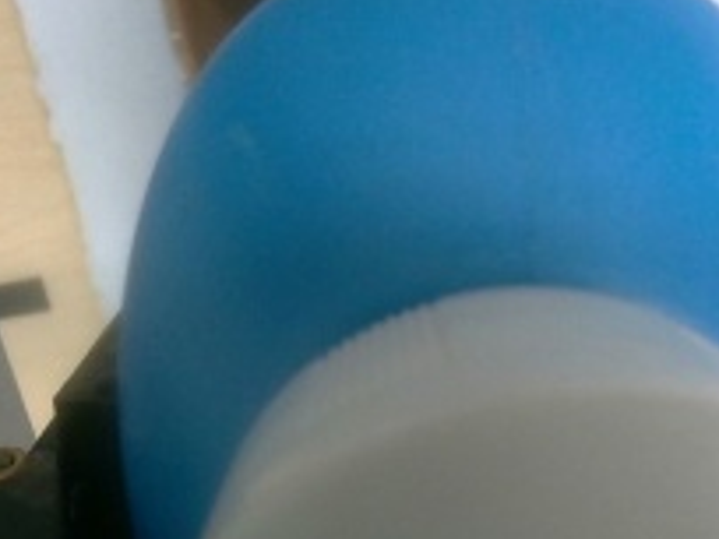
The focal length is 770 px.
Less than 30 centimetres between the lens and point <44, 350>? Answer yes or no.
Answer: no
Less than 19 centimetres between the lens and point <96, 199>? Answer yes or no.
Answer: no
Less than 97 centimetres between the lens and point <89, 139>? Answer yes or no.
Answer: yes
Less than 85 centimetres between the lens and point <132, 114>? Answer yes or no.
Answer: yes
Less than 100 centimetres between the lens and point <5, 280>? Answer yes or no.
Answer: yes
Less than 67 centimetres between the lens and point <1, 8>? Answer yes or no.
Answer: yes
